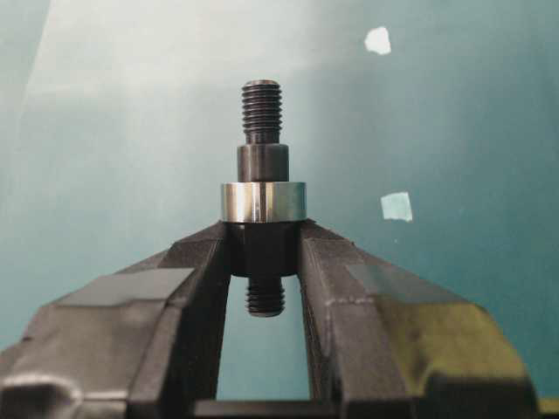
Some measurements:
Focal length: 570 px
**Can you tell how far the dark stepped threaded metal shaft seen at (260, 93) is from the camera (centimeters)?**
approx. 15.4 centimeters

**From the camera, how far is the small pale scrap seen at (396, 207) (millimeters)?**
approx. 236 millimeters

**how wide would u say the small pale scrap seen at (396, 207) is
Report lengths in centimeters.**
approx. 1.2 centimeters

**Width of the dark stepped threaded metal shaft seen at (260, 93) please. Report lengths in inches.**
approx. 0.4 inches

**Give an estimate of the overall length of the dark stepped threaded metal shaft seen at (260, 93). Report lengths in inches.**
approx. 0.7 inches

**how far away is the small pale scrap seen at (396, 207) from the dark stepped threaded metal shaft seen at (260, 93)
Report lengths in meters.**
approx. 0.103 meters

